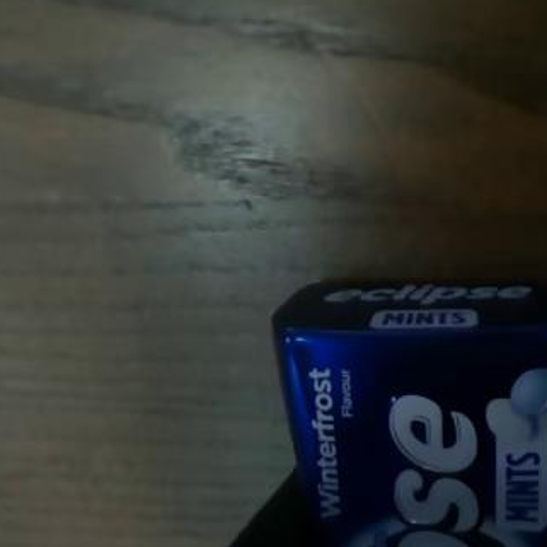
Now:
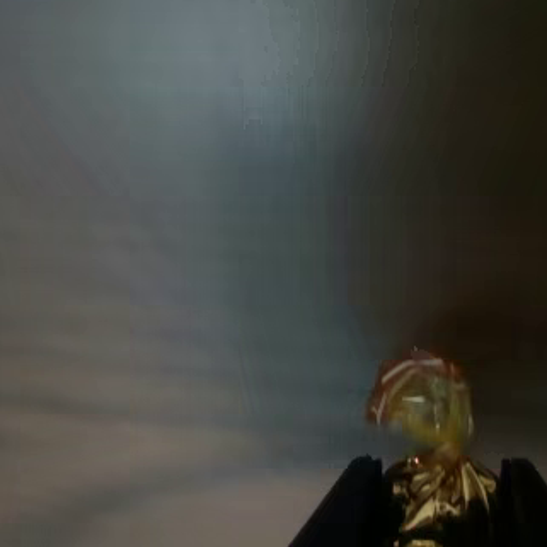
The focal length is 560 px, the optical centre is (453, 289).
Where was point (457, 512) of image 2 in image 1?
moved
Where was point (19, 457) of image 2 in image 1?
out of view
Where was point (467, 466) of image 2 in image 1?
moved
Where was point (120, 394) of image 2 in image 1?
out of view
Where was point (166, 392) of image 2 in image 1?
out of view
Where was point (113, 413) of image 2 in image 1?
out of view
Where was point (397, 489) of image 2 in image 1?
on the gripper
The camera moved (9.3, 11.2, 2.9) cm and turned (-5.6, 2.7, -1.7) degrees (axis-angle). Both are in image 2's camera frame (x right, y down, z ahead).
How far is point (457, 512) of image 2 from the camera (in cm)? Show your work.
In image 1: it moved, so can't triangulate
Depth ≈ 8.3 cm
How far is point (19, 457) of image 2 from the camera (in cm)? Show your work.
In image 1: out of view, so can't triangulate
Depth ≈ 12.5 cm
